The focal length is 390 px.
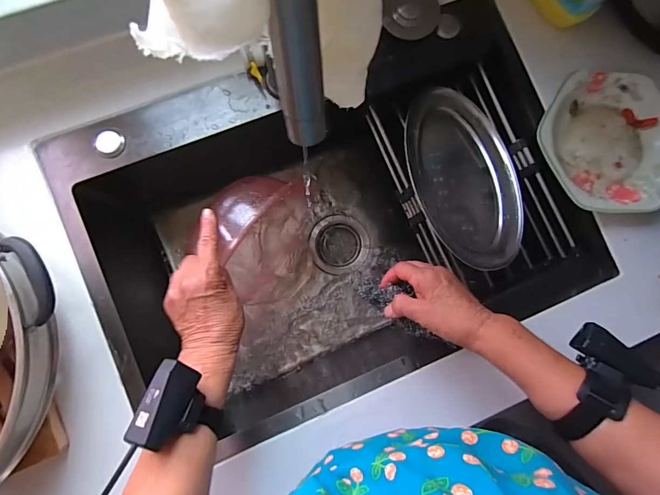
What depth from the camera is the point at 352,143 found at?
27.16 inches

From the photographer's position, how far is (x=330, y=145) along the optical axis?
691mm

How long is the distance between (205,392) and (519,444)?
10.87 inches

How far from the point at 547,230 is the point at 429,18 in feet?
1.12

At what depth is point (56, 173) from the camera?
1.615 feet

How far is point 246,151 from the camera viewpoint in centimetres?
67.3

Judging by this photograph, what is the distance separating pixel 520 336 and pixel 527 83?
14.40 inches

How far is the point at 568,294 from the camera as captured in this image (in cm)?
49.4

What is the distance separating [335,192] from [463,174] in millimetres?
223

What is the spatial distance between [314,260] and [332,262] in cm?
3.8

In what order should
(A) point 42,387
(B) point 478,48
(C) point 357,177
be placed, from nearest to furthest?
(A) point 42,387, (B) point 478,48, (C) point 357,177

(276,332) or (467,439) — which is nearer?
(467,439)

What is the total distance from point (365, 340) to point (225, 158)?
394 millimetres

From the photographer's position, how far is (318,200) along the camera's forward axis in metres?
0.69

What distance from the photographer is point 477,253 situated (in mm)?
505

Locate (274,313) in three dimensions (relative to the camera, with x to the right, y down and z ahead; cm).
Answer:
(-9.4, 11.2, 66.0)

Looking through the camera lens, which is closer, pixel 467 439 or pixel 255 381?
pixel 467 439

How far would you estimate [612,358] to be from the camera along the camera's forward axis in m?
0.34

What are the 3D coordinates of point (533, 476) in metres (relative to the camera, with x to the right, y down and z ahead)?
(0.130, 0.146, 0.239)

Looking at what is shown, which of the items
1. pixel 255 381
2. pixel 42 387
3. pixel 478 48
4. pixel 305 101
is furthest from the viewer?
pixel 255 381

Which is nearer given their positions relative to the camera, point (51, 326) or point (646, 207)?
point (51, 326)

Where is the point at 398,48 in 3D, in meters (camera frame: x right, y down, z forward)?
(0.096, -0.275, 0.528)

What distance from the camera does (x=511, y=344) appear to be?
0.35 meters
